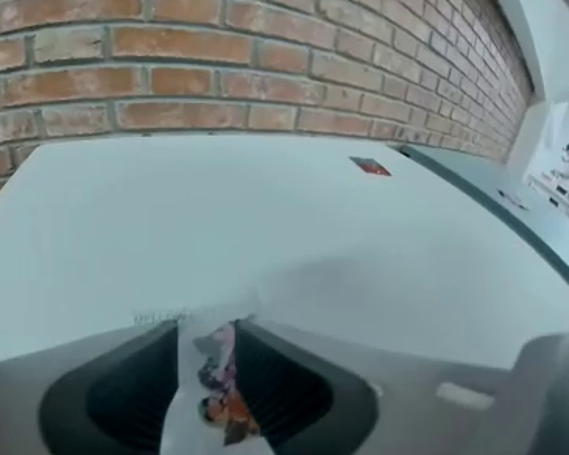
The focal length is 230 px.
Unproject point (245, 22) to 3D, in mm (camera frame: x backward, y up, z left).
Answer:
(-309, 339, 41)

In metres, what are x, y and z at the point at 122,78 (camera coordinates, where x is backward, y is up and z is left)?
(-0.257, 0.232, 0.232)

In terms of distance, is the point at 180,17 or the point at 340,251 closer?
the point at 340,251

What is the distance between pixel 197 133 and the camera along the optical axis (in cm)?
38.4

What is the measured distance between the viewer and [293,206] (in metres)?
0.260

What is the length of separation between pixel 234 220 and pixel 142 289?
10.5cm

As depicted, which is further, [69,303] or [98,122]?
[98,122]

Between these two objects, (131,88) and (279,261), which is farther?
(131,88)

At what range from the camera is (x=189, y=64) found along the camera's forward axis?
304 mm

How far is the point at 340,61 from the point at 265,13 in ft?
0.655

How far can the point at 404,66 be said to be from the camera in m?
0.557

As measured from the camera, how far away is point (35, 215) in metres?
0.131

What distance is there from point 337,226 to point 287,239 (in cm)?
6.9

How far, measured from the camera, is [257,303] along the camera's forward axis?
0.150 m

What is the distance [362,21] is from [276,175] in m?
0.428

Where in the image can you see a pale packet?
(215, 437)

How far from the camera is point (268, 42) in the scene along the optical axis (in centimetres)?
35.1

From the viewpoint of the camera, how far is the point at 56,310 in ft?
0.297
